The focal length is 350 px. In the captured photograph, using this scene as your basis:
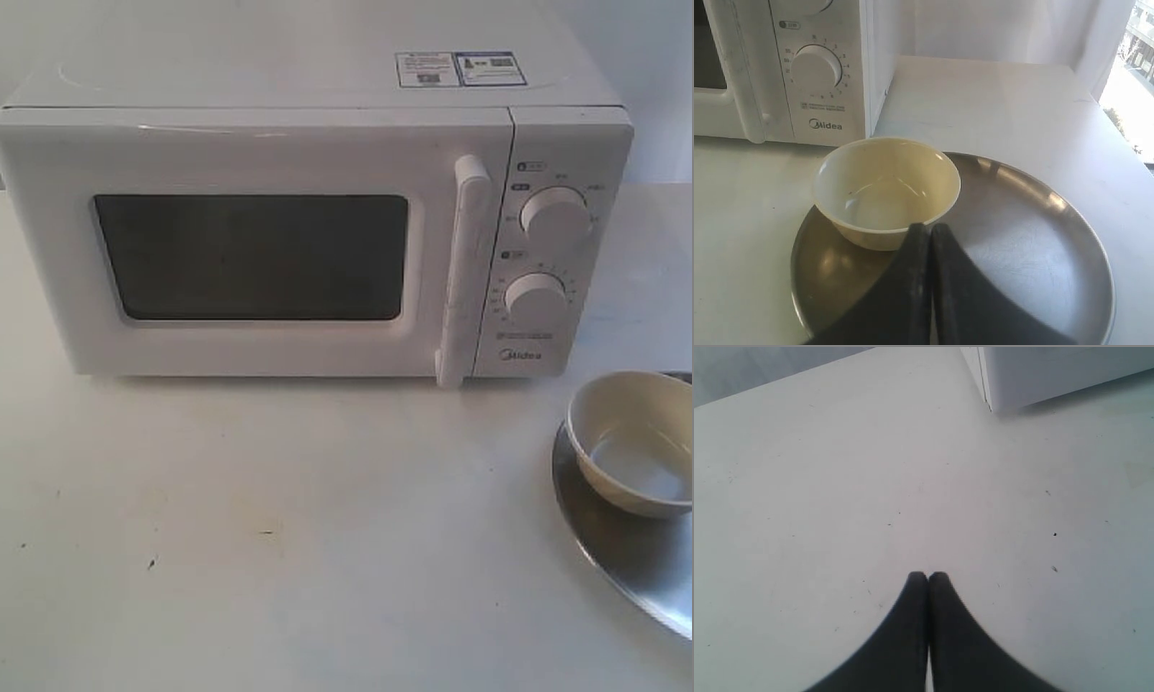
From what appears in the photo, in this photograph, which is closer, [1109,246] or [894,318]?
[894,318]

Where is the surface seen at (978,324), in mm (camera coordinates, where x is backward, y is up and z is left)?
(-66, -30, -10)

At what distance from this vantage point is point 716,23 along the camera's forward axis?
0.302 m

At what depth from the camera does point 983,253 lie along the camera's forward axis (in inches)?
11.30

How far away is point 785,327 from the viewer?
0.234 meters

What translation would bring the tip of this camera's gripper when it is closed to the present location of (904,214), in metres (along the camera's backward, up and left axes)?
(-0.199, -0.016, 0.018)

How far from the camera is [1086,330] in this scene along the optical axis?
0.236m

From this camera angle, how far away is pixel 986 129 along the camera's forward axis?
474 mm

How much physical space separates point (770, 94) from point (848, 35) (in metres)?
0.103

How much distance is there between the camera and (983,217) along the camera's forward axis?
1.052 feet

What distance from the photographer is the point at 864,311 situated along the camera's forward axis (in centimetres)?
6.8

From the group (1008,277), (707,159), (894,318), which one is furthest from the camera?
(707,159)

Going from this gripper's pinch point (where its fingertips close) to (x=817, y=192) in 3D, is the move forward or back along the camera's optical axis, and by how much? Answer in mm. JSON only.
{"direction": "forward", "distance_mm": 159}

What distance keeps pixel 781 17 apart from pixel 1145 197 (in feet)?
1.290

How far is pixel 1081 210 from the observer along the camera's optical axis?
346 millimetres

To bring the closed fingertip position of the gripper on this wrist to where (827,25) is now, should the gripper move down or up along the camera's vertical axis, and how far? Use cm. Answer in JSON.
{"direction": "up", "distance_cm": 15.1}

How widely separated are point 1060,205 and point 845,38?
250mm

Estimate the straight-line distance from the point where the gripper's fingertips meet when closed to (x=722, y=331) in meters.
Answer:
0.187

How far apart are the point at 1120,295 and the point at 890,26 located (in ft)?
1.351

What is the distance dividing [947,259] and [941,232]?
0.69 inches

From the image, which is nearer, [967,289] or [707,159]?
[967,289]

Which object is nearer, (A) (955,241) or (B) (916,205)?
(A) (955,241)

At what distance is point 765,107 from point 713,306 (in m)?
0.196

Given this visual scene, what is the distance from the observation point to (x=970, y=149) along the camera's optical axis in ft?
1.406

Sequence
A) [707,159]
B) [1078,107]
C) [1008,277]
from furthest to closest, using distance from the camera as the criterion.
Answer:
[1078,107] → [707,159] → [1008,277]

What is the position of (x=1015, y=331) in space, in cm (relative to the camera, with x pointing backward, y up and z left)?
(-6.4, -3.1, -1.6)

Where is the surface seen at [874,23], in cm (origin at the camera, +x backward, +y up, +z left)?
(-37.5, 14.2, 5.2)
